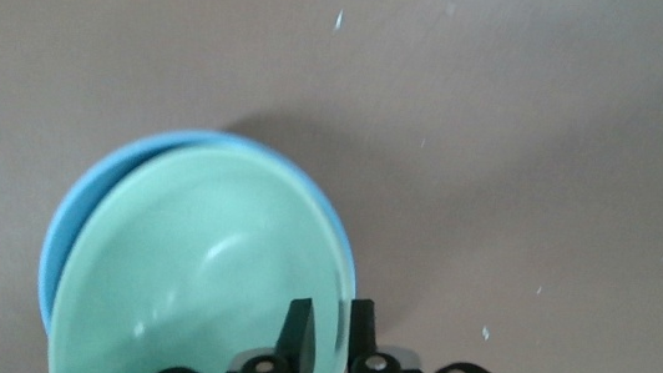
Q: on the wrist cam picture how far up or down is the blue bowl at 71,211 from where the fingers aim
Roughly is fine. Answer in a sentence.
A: The gripper's vertical error to the blue bowl at 71,211, expressed in its own frame, is 1 in up.
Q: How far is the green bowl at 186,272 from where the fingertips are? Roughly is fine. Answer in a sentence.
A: The straight-line distance between the gripper tips and the green bowl at 186,272 is 4 in.
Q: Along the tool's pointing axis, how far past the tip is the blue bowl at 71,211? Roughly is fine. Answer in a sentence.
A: The along-axis distance from the fingertips to the blue bowl at 71,211 works out to 2 in.
